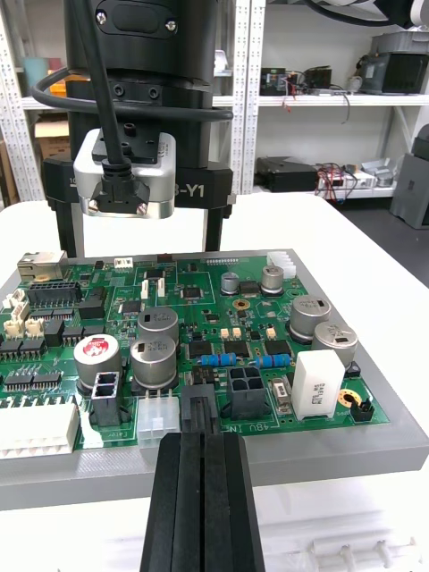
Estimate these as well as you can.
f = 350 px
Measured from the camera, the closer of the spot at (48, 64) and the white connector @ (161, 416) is the white connector @ (161, 416).
